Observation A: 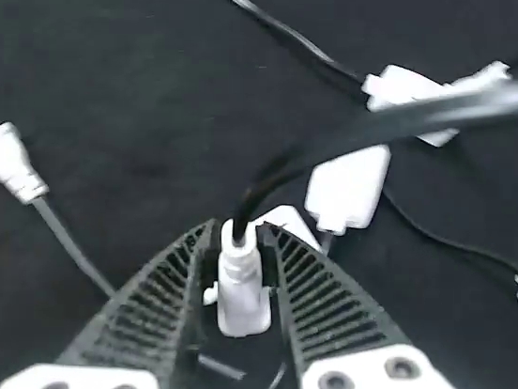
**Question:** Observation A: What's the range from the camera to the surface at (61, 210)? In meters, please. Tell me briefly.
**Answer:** It's about 0.210 m away.

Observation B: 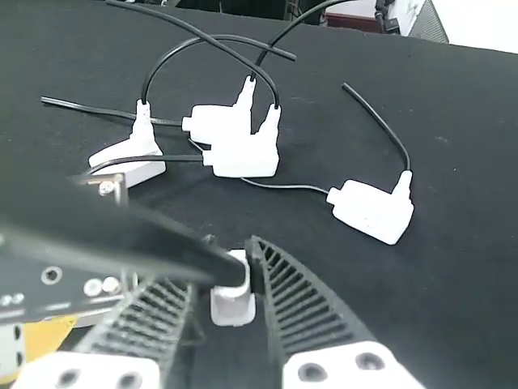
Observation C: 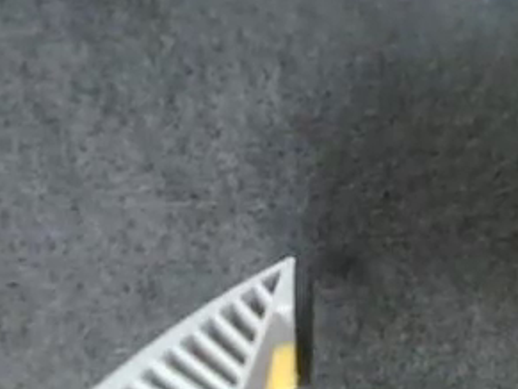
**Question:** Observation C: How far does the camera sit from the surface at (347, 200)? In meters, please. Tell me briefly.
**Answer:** Close to 0.124 m.

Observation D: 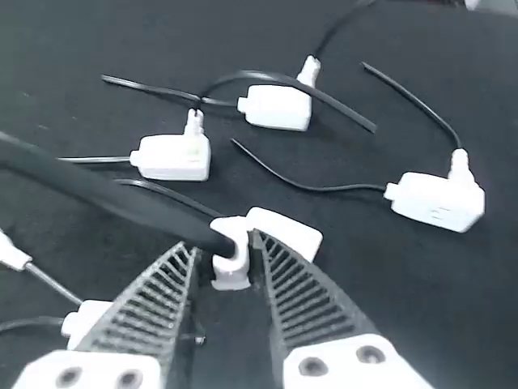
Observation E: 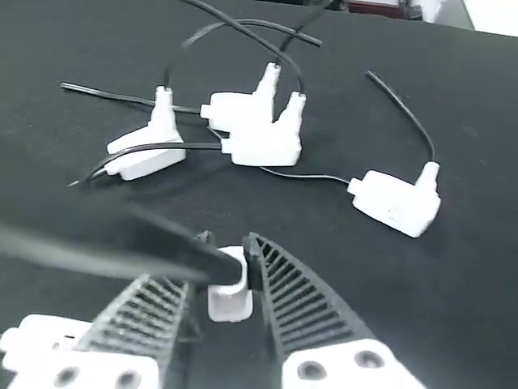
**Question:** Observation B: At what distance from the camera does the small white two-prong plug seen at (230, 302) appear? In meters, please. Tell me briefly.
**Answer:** It's roughly 0.116 m from the lens.

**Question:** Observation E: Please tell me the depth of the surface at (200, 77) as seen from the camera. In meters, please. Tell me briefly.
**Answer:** The camera is 0.333 m from the surface at (200, 77).

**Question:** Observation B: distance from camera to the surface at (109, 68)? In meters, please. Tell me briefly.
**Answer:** Roughly 0.350 m from the viewpoint.

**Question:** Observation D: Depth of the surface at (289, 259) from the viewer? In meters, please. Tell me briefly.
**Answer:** 0.111 m or so.

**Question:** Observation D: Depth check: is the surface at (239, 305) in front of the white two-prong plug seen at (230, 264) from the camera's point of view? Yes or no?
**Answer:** no

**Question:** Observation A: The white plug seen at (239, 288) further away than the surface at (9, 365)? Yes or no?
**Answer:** no

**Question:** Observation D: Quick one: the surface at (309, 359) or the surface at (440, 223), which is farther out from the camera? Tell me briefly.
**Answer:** The surface at (440, 223) is further.

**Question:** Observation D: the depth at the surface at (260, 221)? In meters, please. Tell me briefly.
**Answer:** About 0.234 m.

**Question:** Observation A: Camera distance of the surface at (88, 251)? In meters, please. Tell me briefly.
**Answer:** About 0.205 m.

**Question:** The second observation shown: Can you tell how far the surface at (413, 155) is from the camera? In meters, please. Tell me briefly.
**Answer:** The depth is 0.301 m.

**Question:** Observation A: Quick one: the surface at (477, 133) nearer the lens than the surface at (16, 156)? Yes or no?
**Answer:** no

